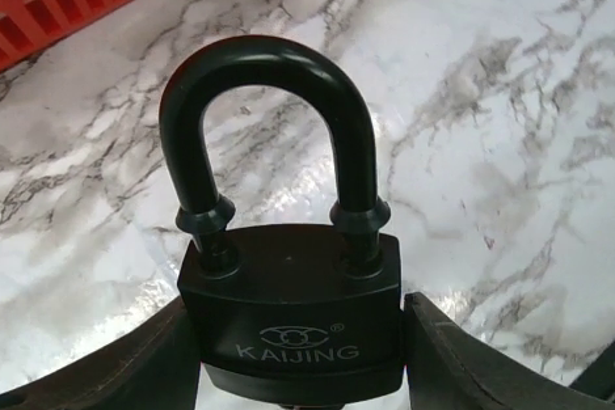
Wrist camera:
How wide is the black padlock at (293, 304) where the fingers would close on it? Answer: around 4.5 cm
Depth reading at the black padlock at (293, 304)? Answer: around 11.8 cm
